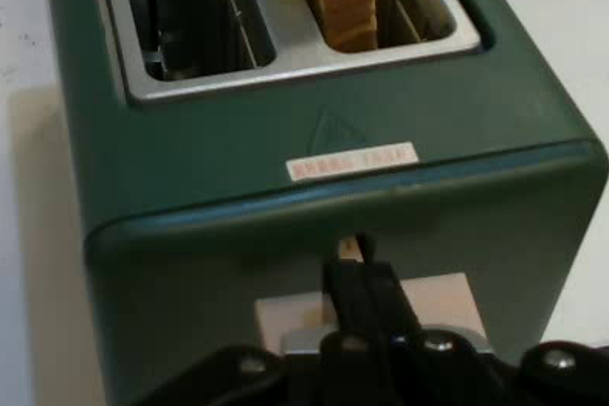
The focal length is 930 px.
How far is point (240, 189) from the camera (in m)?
0.22
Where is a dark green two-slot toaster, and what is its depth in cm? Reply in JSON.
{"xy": [316, 169], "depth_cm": 21.8}
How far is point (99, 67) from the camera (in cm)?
24.8
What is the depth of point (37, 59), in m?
0.49
